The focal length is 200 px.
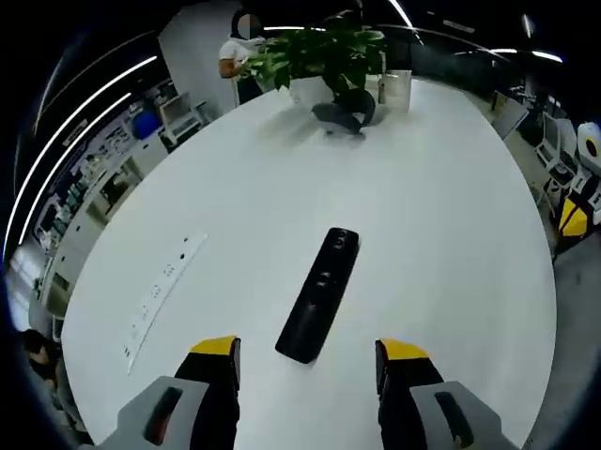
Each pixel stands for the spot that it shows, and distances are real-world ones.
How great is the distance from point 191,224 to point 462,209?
44.6 centimetres

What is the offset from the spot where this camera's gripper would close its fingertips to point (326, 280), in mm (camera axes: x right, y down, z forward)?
(18, -9, 73)

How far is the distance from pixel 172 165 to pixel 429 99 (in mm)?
992

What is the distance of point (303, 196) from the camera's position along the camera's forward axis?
11.50 inches

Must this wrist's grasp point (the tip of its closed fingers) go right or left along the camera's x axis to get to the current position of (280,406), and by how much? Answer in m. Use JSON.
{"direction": "left", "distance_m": 0.027}

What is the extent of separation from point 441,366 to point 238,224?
31.5 centimetres

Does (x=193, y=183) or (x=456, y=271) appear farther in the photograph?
(x=193, y=183)

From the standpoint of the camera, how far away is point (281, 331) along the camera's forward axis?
186 mm

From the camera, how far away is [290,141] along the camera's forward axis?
0.410m

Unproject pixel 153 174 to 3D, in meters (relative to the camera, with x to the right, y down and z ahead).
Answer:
(-0.575, -0.240, 0.529)

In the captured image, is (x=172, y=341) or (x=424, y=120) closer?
(x=172, y=341)

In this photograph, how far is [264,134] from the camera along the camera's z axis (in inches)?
18.42

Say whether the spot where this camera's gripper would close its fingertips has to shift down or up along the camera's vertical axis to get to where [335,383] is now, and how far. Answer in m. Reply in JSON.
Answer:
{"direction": "down", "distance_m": 0.083}

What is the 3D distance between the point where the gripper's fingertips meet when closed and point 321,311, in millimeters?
61

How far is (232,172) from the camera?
14.91 inches

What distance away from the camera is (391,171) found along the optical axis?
29.7cm

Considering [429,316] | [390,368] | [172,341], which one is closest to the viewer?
[390,368]

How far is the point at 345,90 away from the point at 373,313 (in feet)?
1.600

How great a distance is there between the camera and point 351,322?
181 mm

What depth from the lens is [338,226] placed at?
24.9 centimetres

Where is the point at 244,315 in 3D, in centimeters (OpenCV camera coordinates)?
(-7.3, 8.4, 20.2)

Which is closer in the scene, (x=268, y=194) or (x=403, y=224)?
(x=403, y=224)

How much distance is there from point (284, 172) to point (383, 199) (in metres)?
0.180

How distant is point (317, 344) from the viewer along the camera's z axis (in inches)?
6.56

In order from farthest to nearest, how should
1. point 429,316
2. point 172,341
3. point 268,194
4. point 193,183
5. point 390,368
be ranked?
point 193,183, point 268,194, point 172,341, point 429,316, point 390,368

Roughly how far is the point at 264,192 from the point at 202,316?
0.694 ft

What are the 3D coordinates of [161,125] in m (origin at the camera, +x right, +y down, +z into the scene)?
(-1.726, -1.330, 1.507)
